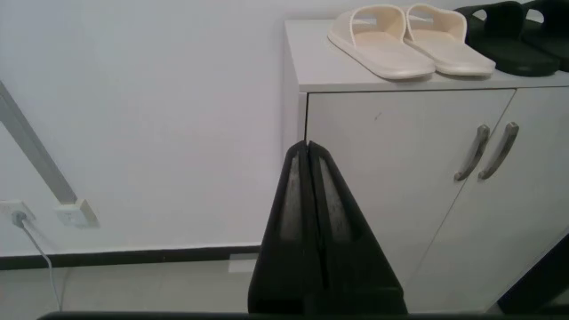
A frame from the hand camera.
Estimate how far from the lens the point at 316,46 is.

That's 340mm.

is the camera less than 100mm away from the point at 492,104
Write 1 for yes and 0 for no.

0

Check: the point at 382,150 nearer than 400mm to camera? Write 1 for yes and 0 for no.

1

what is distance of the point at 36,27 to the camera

About 432mm from the camera.

